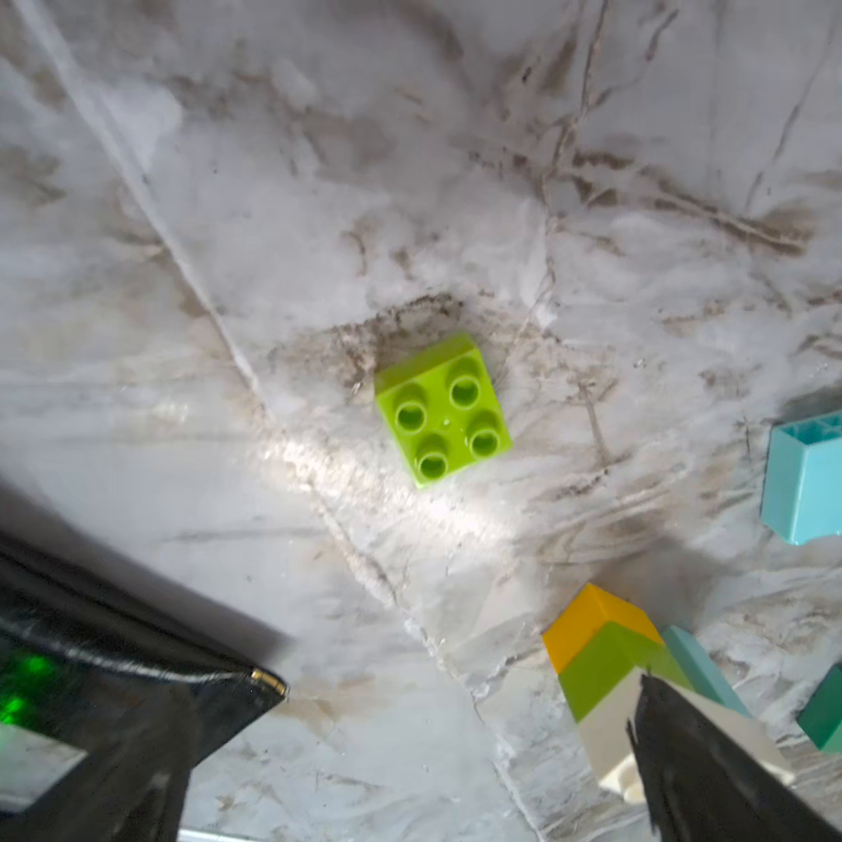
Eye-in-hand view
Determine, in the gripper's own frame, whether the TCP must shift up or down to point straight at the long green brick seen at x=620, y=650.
Down
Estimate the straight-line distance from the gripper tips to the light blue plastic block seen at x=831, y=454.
About 6.2in
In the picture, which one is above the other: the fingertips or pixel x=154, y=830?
The fingertips
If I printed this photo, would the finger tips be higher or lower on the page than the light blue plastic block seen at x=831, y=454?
Lower
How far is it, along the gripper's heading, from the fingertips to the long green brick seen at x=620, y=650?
About 2.1in
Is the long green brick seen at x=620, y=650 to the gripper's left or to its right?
Right
